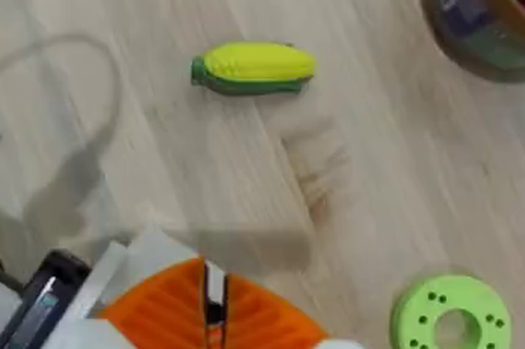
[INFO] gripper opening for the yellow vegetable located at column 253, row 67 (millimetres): 37
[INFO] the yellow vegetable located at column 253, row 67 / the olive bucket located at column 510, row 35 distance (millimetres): 170
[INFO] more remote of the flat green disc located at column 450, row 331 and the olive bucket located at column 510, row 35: flat green disc
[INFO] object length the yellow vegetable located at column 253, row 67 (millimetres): 92
